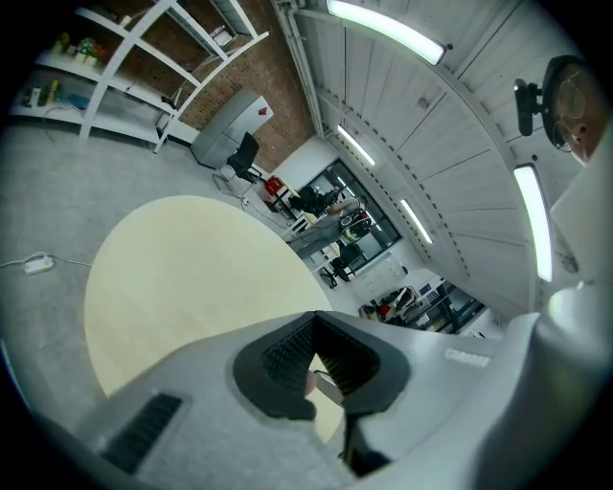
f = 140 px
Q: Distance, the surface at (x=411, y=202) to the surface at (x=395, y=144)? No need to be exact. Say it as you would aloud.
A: One hundred fifty-eight centimetres
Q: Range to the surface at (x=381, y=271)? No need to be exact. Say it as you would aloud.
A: Four hundred twelve centimetres
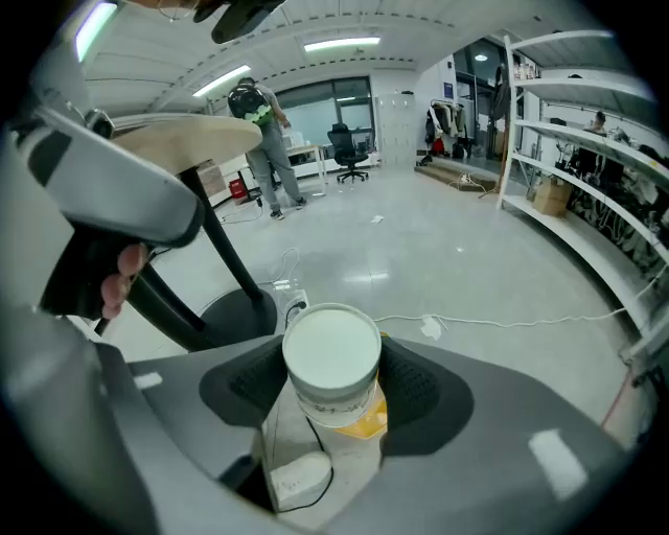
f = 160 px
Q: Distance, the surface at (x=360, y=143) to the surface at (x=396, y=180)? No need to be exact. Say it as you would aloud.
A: Two hundred sixteen centimetres
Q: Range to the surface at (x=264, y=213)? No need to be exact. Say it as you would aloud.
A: Two hundred eleven centimetres
